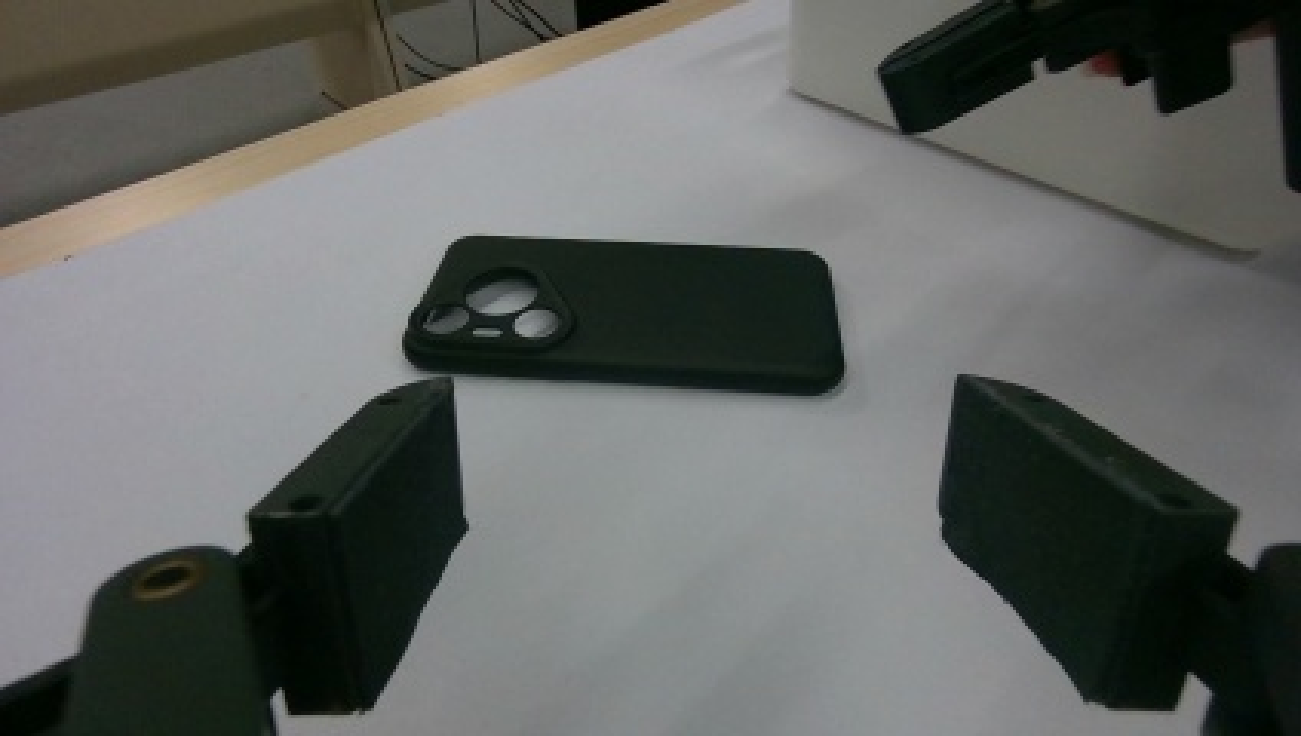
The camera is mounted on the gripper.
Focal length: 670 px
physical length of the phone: 16.4 cm.
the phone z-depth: 26.2 cm.
